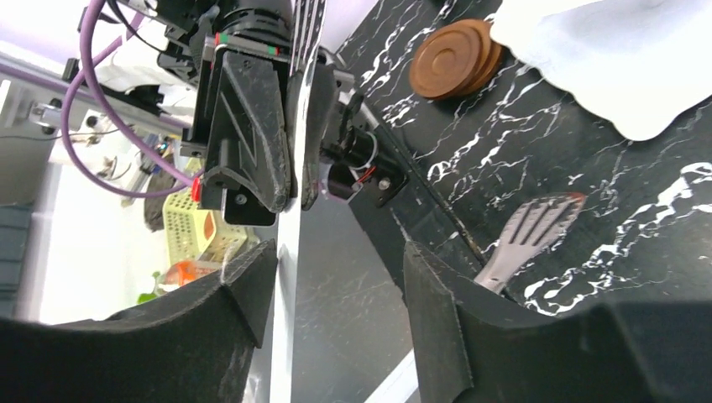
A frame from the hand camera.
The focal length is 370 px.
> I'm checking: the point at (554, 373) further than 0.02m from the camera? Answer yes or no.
Yes
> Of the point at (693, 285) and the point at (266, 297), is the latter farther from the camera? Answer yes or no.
No
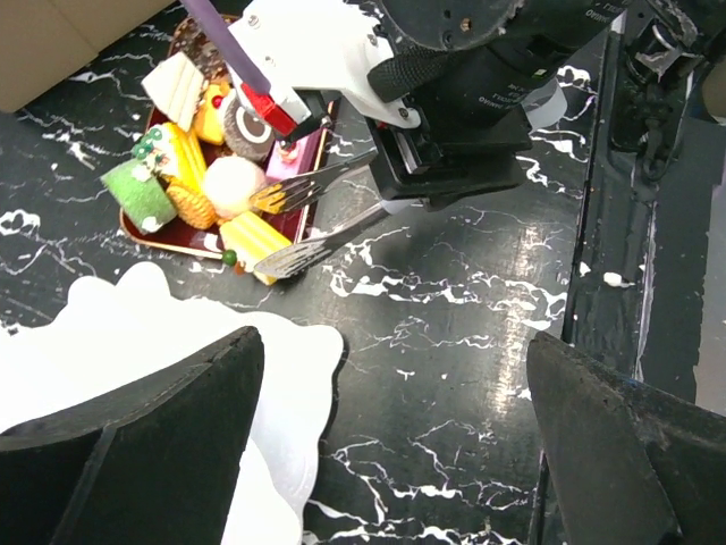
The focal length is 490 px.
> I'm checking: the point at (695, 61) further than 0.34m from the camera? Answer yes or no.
Yes
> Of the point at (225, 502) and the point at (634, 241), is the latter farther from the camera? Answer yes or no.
Yes
